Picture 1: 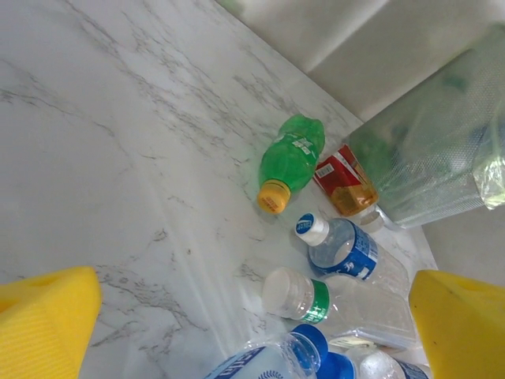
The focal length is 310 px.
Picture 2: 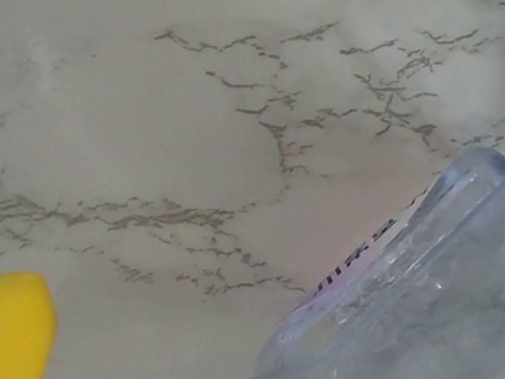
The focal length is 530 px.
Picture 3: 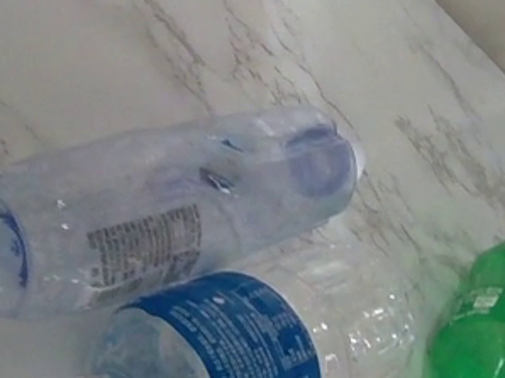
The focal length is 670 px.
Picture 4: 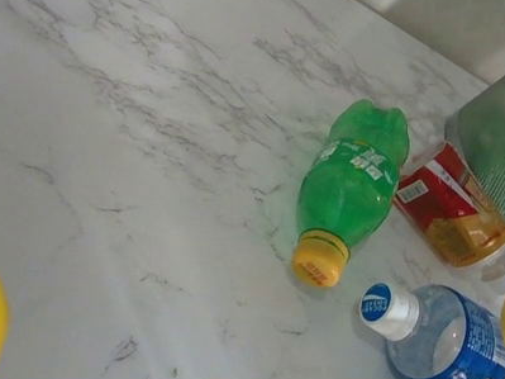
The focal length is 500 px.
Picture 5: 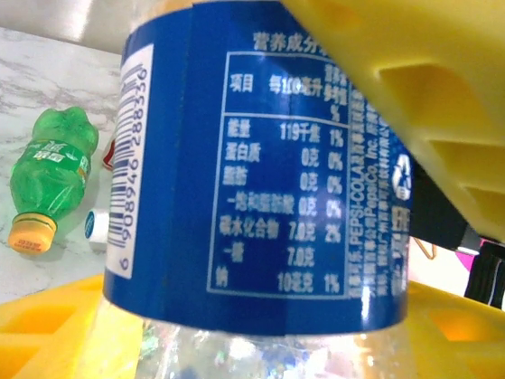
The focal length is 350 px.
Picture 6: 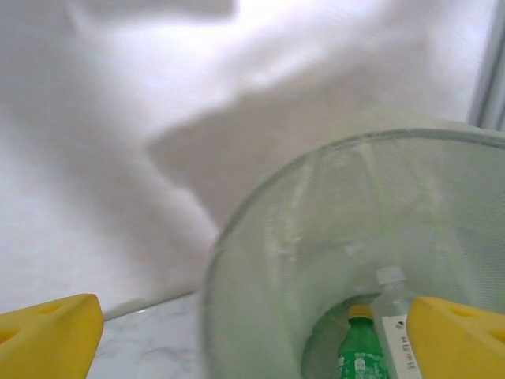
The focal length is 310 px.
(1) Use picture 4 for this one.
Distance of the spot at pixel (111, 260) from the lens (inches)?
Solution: 10.0 inches
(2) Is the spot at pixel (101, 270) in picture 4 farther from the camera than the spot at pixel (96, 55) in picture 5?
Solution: No
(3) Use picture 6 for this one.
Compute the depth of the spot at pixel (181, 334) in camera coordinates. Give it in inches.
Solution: 19.3 inches
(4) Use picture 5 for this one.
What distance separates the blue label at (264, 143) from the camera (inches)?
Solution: 2.2 inches
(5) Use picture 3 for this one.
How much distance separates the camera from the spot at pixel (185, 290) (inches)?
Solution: 8.2 inches
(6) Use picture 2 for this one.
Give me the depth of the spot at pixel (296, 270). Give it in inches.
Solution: 5.9 inches
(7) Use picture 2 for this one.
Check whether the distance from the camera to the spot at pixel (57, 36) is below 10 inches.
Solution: Yes
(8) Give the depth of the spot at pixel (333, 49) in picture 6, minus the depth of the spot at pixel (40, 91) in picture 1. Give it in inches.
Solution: 3.2 inches
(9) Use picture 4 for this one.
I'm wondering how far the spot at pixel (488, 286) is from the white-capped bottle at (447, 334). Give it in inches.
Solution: 7.1 inches
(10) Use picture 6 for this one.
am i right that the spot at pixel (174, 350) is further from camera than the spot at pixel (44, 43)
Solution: Yes
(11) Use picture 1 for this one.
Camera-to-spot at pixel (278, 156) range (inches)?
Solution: 13.1 inches
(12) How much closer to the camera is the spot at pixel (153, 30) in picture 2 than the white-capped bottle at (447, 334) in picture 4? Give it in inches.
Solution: 6.2 inches
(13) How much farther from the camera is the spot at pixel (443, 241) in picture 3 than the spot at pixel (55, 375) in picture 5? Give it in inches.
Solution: 14.8 inches
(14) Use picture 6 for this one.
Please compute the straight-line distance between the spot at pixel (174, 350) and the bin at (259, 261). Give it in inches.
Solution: 12.3 inches
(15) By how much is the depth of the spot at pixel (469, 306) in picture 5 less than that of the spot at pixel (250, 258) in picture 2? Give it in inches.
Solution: 3.0 inches
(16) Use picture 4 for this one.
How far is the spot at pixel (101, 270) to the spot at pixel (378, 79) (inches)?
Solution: 14.7 inches
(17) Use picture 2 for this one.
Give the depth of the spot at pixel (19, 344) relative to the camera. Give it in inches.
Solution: 3.7 inches
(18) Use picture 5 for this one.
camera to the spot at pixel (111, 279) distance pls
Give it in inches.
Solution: 2.6 inches
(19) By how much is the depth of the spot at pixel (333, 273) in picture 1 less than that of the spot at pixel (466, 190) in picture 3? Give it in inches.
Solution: 6.1 inches
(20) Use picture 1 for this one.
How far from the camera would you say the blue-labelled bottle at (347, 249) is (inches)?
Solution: 12.4 inches
